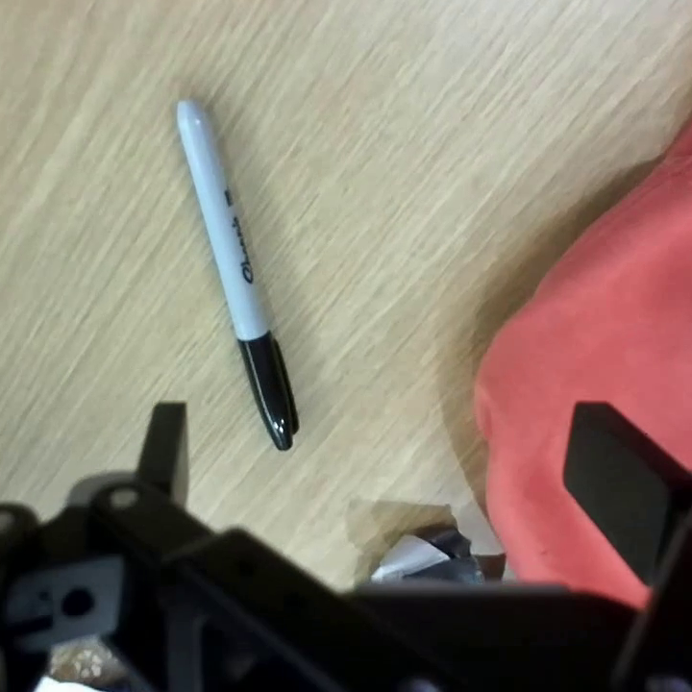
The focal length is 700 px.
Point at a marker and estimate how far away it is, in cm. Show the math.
Location: (237, 277)
Opposite edges: (183, 101), (290, 447)
Apparent span = √((290 - 183)² + (447 - 101)²) = 362 px
Actual span ≈ 13.1 cm
Depth = focal length × actual span / apparent span = 700 × 13.1 / 362 = 25.3 cm
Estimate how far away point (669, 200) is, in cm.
25.3
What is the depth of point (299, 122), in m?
0.238
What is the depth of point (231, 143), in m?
0.239
